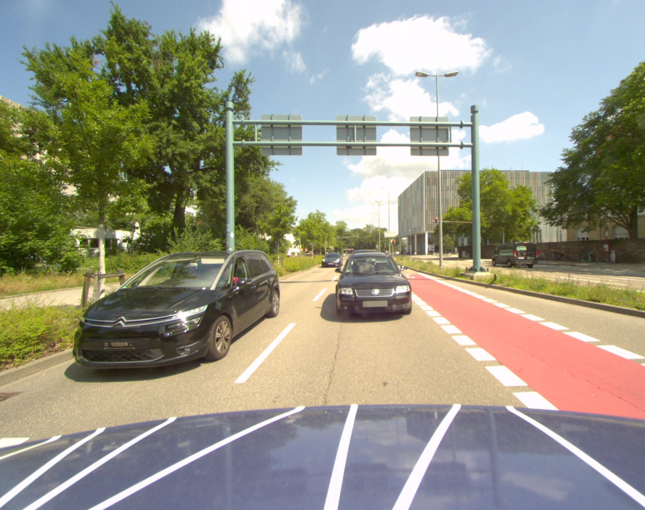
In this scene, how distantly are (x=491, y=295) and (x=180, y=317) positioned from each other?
904 cm

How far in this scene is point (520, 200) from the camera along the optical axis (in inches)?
1775

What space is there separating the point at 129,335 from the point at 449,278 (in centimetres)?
1318

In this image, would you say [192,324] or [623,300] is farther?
[623,300]

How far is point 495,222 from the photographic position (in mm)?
51535

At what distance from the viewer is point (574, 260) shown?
30521mm

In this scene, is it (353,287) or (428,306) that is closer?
(353,287)

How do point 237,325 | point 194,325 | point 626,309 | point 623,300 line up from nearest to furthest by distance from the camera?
point 194,325 < point 237,325 < point 626,309 < point 623,300

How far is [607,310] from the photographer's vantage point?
6.13 metres

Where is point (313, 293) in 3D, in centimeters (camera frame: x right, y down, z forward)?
(-33, 155, 1245)

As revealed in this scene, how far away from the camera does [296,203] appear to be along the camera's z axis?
42.1 m

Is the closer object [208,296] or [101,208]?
[208,296]

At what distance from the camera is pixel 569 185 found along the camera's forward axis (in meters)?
26.4

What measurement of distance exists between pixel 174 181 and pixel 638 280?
2992 cm

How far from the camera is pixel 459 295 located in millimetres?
9842

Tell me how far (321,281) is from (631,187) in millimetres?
23975

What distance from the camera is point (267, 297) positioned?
695 centimetres

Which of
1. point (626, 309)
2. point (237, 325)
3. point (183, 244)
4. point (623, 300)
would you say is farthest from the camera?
point (183, 244)

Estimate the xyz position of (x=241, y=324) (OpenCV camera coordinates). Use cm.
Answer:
(-135, 119, 540)

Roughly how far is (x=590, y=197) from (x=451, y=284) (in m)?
22.7

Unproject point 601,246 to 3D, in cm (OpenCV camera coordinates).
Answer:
(2824, -83, 2776)

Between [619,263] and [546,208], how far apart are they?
8.36 m

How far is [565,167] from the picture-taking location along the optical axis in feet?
92.0
